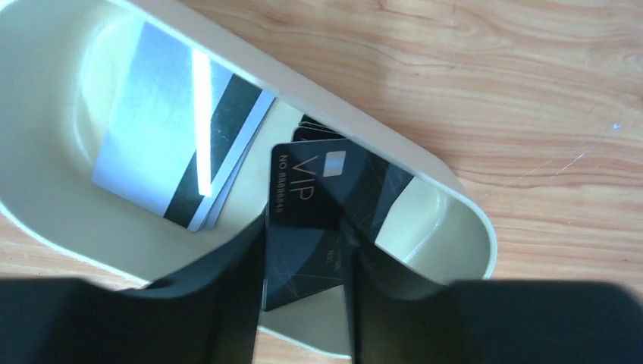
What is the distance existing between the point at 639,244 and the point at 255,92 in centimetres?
21.3

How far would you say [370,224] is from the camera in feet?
0.489

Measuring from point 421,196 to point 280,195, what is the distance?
0.078m

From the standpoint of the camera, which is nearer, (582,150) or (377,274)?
(377,274)

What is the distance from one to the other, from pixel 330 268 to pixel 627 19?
0.501ft

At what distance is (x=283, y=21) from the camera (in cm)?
12.5

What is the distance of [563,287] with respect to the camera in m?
0.033

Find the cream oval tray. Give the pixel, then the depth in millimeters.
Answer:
(327, 109), 109 millimeters

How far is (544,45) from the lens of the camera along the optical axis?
0.127 meters

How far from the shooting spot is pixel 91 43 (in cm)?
13.0

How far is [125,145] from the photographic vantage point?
0.475ft

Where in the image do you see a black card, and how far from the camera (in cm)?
(306, 212), 12.6 cm

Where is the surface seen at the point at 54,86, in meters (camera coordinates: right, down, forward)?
(-0.108, -0.039, 0.133)

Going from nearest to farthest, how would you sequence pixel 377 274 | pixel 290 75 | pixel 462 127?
1. pixel 377 274
2. pixel 290 75
3. pixel 462 127

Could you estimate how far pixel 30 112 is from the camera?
0.429ft

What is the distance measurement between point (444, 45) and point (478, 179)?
0.215 feet

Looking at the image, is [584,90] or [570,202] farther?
[570,202]

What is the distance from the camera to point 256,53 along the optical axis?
0.123 metres

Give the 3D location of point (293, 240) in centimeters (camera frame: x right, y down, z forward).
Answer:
(-1.0, 2.4, 13.0)
